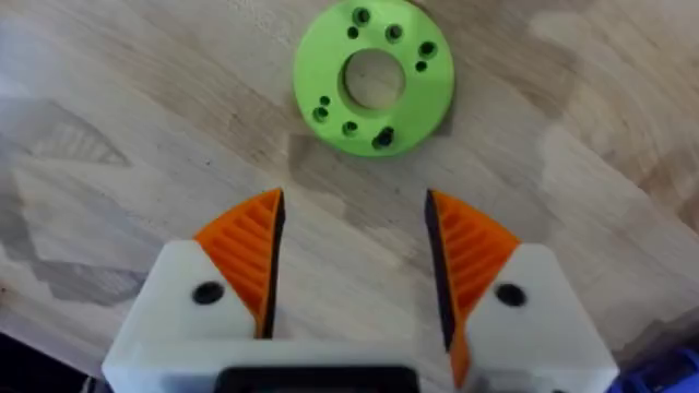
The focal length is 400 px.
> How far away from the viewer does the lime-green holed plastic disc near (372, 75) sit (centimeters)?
About 23.7 cm.
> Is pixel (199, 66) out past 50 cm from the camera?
no
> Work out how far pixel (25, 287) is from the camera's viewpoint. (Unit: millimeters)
Its depth is about 354 mm.
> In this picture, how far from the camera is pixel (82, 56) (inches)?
That's 9.9 in.
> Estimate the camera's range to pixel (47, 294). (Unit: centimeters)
35.5 cm or so.
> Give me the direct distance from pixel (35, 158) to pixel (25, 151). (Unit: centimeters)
Around 0.8 cm.
